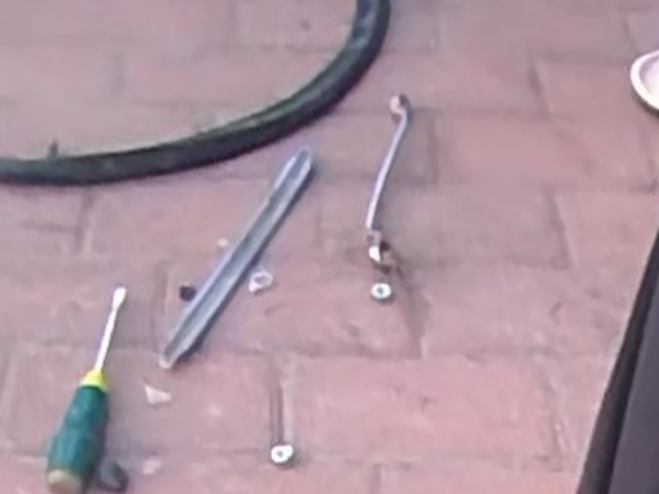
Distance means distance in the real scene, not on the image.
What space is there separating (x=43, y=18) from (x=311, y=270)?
1.454ft

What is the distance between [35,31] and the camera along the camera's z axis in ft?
4.129

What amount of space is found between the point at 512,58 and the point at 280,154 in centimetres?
30.3

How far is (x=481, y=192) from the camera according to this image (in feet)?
3.651

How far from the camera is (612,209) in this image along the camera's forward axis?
3.717 feet

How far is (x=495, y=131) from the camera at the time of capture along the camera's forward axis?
116.2 centimetres

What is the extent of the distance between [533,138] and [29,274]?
454 millimetres

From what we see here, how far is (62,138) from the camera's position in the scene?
1119mm

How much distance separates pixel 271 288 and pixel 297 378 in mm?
84

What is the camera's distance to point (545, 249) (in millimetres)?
1094

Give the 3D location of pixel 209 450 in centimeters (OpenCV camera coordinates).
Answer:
(-8.3, 14.1, 90.5)

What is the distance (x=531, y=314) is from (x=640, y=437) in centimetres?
50.8

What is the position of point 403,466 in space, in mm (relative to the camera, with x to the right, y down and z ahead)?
(51, 151, 904)

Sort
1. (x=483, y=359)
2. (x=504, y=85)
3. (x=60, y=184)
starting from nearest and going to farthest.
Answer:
1. (x=483, y=359)
2. (x=60, y=184)
3. (x=504, y=85)

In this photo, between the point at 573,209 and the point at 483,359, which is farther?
the point at 573,209

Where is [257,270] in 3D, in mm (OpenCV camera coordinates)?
(-56, 19, 1015)

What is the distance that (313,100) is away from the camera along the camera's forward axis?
1129 millimetres

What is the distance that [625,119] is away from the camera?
1.163 m

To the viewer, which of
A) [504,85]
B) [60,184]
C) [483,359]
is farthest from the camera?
[504,85]

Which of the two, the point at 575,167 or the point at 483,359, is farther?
the point at 575,167

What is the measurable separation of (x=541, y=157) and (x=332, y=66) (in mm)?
202

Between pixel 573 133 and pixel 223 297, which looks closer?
pixel 223 297

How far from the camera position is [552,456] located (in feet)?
3.078
